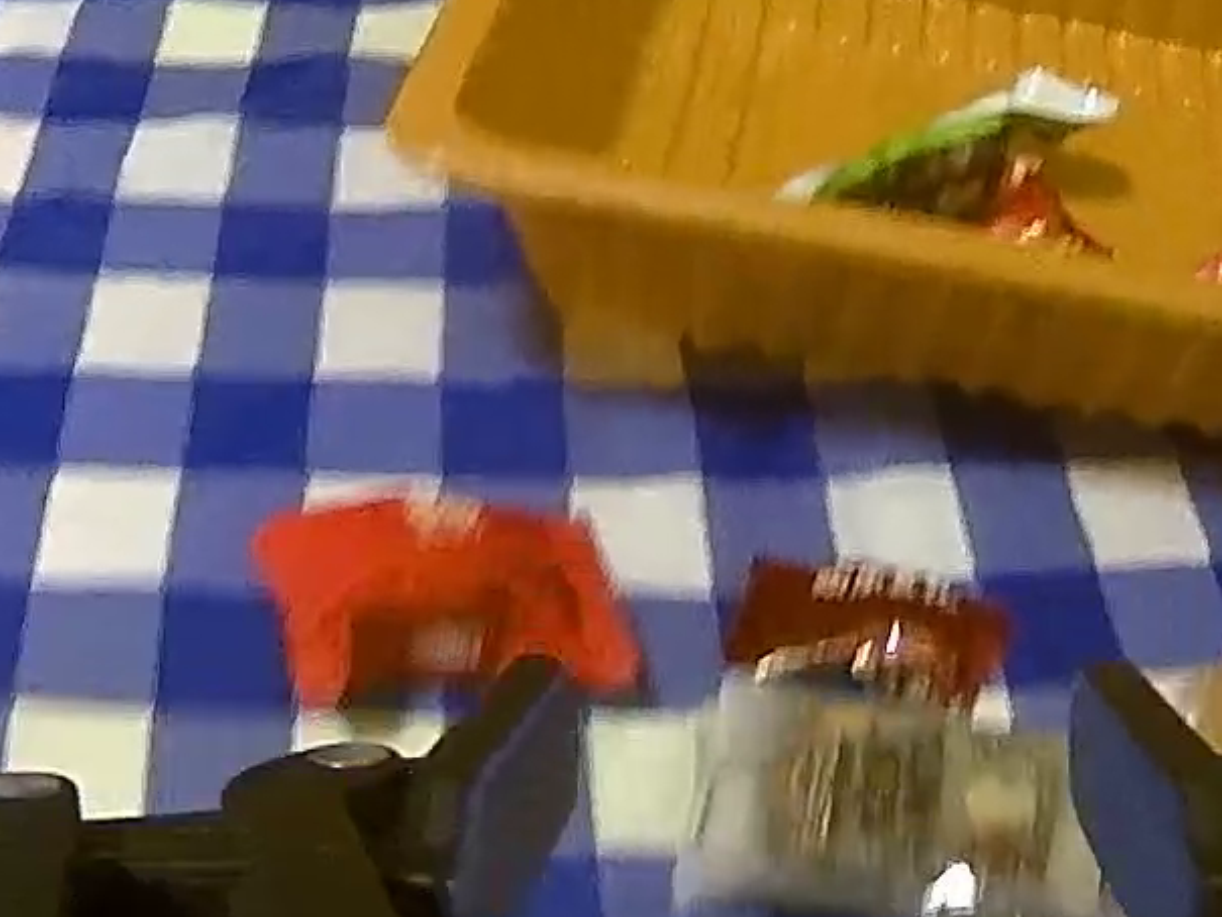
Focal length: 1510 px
Which of these is longer in real life, the bright red packet at (443, 596) or the orange tray at (503, 57)? Answer in JSON.
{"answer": "orange tray"}
Answer right or left: where is the dark red packet at (867, 633) relative to the bright red packet at (443, 596) in the photo? Answer in JSON.
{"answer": "right"}
Getting the green-and-white packet at (942, 148) to the bright red packet at (443, 596) means moving it which way on screen, right or left? Answer in JSON.
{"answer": "left"}
To reach the green-and-white packet at (942, 148), which way would the orange tray at (503, 57) need to slide across the image, right or left? Answer in JSON.
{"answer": "right"}
To get the green-and-white packet at (942, 148) onto the dark red packet at (867, 633), is the required image direction down or up? Answer in JSON.
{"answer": "down"}
